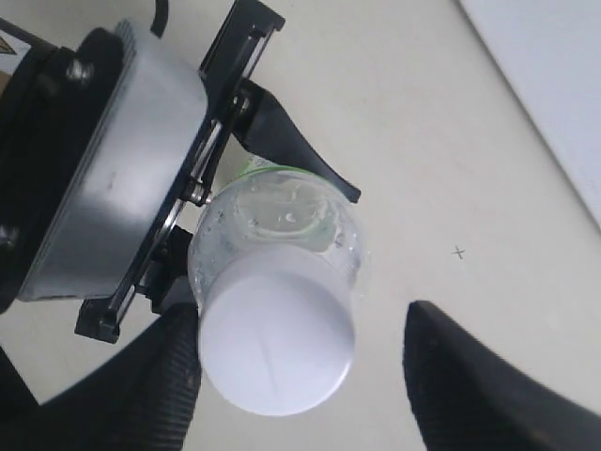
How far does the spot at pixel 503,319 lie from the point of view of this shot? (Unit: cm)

Approximately 33.2 centimeters.

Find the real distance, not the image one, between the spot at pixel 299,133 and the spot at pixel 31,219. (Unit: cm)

About 11.2 centimeters, straight-line.

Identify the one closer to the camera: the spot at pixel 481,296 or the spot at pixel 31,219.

The spot at pixel 31,219 is nearer.

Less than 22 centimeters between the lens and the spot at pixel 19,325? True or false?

false

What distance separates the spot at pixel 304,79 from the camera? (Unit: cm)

The depth is 33.9 centimeters.

